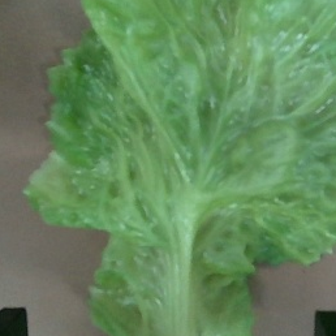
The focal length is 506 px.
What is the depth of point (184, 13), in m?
0.14
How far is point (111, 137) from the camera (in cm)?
16.0
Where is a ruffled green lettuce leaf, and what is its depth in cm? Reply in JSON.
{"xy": [239, 138], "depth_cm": 14.3}
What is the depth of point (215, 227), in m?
0.15
